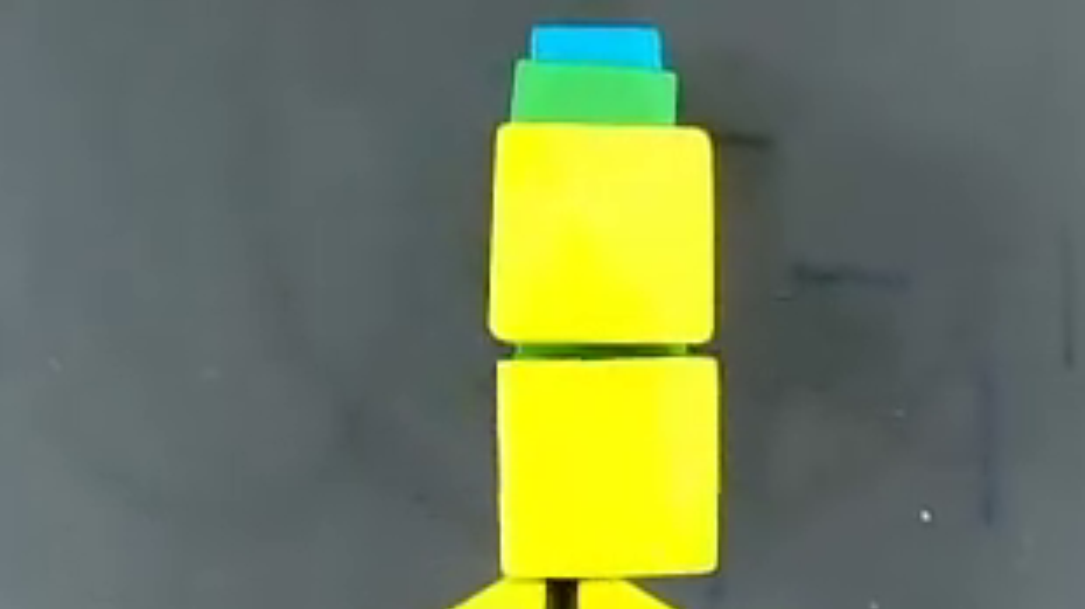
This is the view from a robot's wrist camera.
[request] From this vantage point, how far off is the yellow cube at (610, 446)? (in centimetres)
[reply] Estimated at 8.9 centimetres.
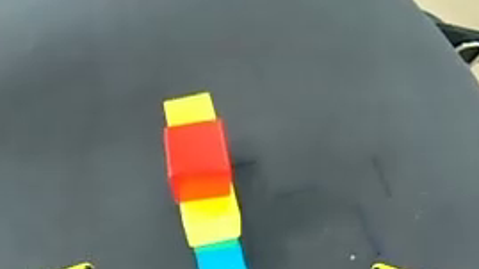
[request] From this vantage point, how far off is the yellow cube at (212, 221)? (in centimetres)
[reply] Estimated at 19.8 centimetres.
